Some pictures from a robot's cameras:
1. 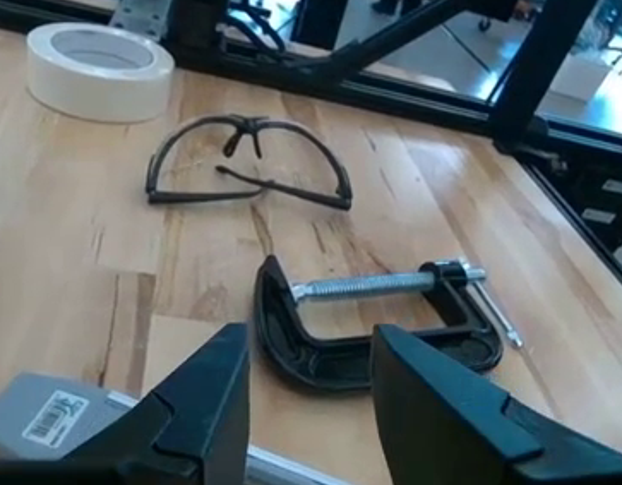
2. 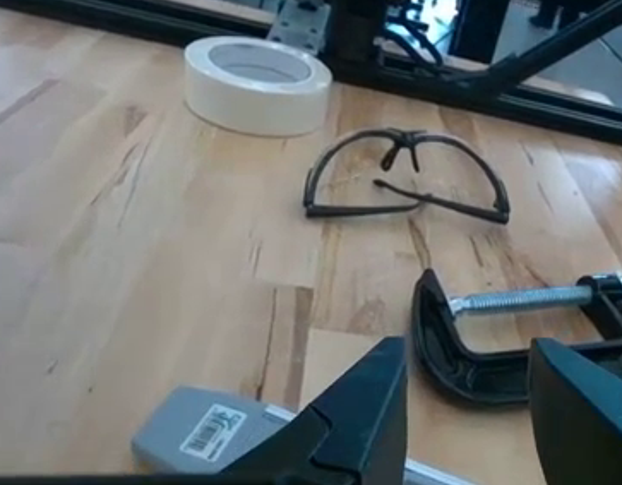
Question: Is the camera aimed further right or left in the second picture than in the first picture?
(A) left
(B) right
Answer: A

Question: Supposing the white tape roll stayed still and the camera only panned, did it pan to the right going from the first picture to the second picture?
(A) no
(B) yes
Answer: A

